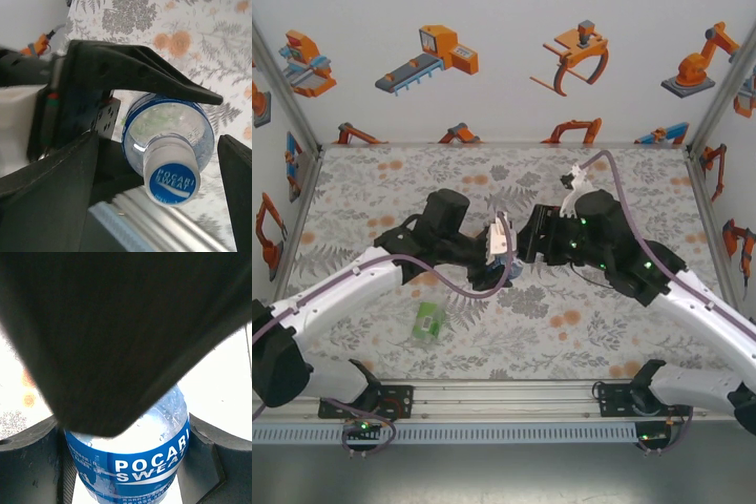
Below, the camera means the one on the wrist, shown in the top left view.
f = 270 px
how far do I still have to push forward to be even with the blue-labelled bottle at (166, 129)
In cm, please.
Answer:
1.9 centimetres.
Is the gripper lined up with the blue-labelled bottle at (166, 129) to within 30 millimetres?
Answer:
Yes.
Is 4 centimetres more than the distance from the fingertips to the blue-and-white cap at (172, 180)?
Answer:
Yes.
